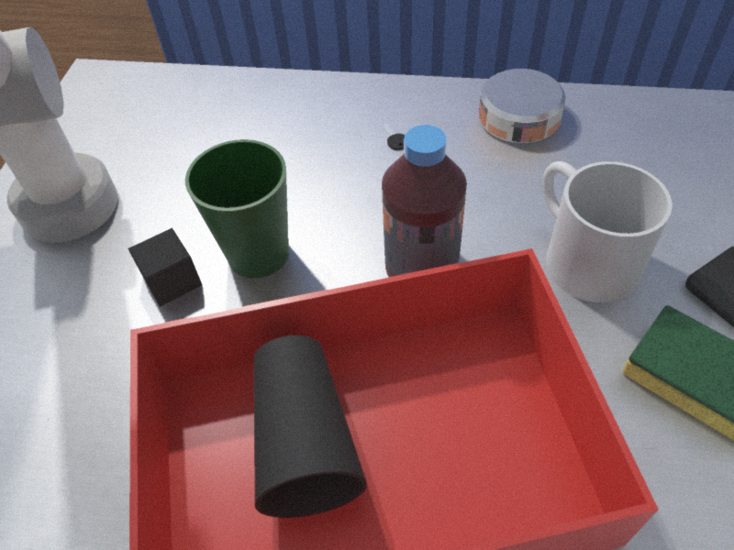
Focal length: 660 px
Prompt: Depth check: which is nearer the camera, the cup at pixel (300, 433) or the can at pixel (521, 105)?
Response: cup

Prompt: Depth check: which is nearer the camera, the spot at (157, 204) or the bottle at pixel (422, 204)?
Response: bottle at pixel (422, 204)

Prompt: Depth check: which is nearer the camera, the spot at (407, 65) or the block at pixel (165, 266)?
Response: block at pixel (165, 266)

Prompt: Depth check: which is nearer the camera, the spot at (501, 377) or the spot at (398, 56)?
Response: spot at (501, 377)

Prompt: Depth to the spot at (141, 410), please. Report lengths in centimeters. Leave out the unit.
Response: 44.3

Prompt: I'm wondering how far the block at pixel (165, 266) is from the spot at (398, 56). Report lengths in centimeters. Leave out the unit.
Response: 59.8

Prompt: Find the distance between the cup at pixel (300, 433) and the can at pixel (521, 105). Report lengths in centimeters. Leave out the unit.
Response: 41.1

